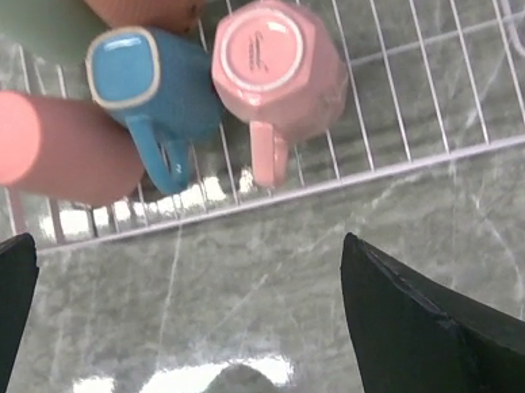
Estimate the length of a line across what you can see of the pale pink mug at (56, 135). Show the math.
Real size ≈ 6.4 cm
Edges: (45, 194), (64, 100)
Size in pixels = √((64 - 45)² + (194 - 100)²) = 96 px
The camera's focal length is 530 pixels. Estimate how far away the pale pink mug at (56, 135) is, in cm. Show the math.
Depth = focal length · real size / size in pixels = 530 · 6.4 / 96 = 35.3 cm
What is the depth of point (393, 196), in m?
0.42
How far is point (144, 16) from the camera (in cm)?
37.6
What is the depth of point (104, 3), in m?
0.36
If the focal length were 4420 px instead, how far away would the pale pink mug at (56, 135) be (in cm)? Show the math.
Depth = focal length · real size / size in pixels = 4420 · 6.4 / 96 = 294.7 cm
